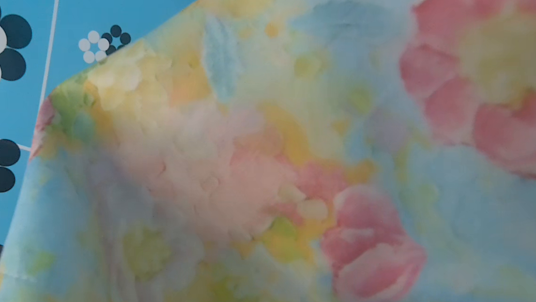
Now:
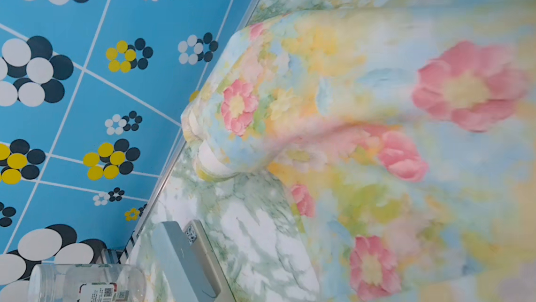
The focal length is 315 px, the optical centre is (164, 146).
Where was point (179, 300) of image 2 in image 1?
out of view
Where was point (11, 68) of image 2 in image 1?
out of view
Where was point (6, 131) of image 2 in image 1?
out of view
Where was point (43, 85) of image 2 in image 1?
out of view
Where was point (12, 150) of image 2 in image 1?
out of view
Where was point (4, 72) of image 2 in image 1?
out of view
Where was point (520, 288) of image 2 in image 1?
out of view
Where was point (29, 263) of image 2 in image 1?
out of view
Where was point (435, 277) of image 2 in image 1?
out of view
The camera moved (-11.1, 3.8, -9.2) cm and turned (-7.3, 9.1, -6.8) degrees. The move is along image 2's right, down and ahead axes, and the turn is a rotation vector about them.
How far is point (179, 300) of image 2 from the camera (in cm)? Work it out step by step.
Same point in image 1: out of view, so can't triangulate
Estimated depth ≈ 36.7 cm
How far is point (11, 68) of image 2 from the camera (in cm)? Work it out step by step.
Same point in image 1: out of view, so can't triangulate
Estimated depth ≈ 42.4 cm
